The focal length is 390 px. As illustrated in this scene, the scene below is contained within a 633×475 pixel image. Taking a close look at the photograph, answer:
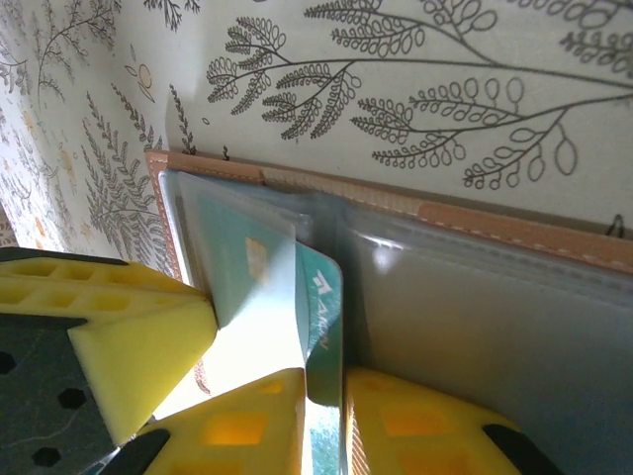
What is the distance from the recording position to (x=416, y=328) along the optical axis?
7.5cm

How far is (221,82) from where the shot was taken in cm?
9.8

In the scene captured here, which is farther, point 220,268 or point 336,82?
point 220,268

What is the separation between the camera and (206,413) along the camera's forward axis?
0.225 ft

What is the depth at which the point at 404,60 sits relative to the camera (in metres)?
0.064

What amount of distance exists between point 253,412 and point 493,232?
0.172ft

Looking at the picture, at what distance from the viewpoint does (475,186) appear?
0.207ft

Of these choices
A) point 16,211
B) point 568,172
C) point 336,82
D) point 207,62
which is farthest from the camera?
point 16,211

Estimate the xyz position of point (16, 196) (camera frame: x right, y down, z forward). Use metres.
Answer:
(-0.294, -0.040, 0.371)

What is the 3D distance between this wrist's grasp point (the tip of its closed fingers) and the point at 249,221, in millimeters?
44

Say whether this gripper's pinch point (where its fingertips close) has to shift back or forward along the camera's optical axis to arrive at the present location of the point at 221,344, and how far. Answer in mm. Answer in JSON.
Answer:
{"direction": "forward", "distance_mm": 42}

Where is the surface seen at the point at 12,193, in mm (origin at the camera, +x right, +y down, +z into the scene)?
(-307, -44, 382)

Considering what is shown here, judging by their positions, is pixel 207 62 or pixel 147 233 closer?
pixel 207 62

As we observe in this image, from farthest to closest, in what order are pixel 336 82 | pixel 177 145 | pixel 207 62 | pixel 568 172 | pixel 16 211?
1. pixel 16 211
2. pixel 177 145
3. pixel 207 62
4. pixel 336 82
5. pixel 568 172

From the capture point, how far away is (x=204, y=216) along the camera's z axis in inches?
4.42

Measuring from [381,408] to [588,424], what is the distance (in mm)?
33

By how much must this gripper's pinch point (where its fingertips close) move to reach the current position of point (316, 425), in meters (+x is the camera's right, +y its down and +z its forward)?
(-0.002, 0.011, 0.003)

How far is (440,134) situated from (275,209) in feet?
0.134

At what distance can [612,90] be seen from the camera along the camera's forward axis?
47mm

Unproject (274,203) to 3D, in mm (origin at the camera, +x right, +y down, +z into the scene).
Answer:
(-10, -8, 90)

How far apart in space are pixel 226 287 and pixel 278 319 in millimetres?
23

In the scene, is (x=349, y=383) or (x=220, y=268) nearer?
(x=349, y=383)

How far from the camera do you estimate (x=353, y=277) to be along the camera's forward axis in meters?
0.082

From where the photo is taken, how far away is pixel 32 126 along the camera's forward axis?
0.241 metres

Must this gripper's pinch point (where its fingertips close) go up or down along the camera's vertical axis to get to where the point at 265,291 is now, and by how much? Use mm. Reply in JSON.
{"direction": "up", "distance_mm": 21}

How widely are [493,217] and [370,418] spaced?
0.039m

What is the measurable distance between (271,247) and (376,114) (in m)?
0.040
